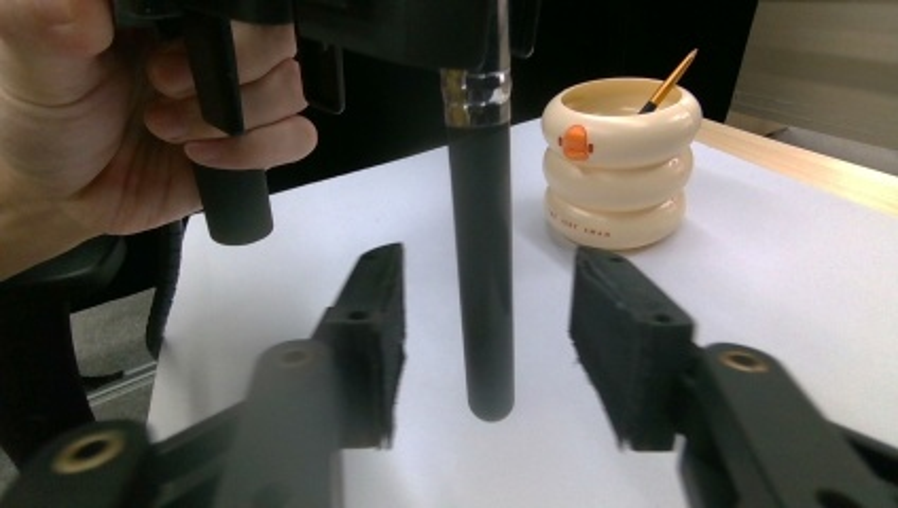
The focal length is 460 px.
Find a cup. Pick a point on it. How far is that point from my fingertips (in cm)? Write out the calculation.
Where the fingertips would meet: at (484, 280), depth ≈ 11.2 cm
Cup: at (619, 151), depth ≈ 28.1 cm
Ahead = object depth - fingertip depth = 28.1 - 11.2 = 16.9 cm
Right of the fingertips ≈ 9.6 cm
Down from the fingertips ≈ -6.9 cm
Total distance = √(ahead² + right² + down²) = √(16.9² + 9.6² + (-6.9)²) = 20.6 cm
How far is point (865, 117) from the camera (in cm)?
121.4
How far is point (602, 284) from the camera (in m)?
0.087
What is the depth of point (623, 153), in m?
0.281
